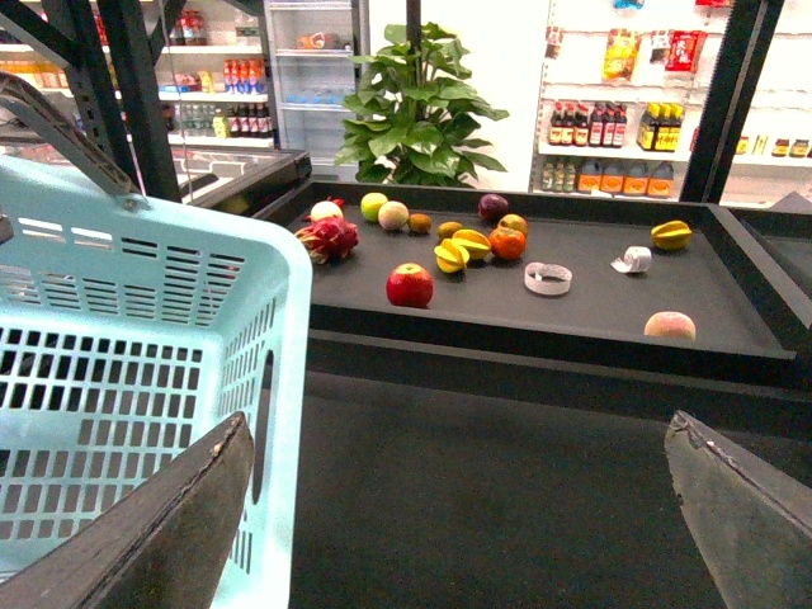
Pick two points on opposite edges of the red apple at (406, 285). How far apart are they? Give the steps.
Physical size ≈ 9.3 cm
Opposite edges: (386, 285), (433, 285)
Size in pixels = 433 − 386 = 47 px
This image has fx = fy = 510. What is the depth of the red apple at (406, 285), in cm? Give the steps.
Distance = focal length × physical size ÷ size in pixels = 510 × 9.3 ÷ 47 = 100.9 cm
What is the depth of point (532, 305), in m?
1.021
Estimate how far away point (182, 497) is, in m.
0.074
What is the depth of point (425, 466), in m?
0.653
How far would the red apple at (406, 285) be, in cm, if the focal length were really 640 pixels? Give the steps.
Distance = focal length × physical size ÷ size in pixels = 640 × 9.3 ÷ 47 = 126.6 cm
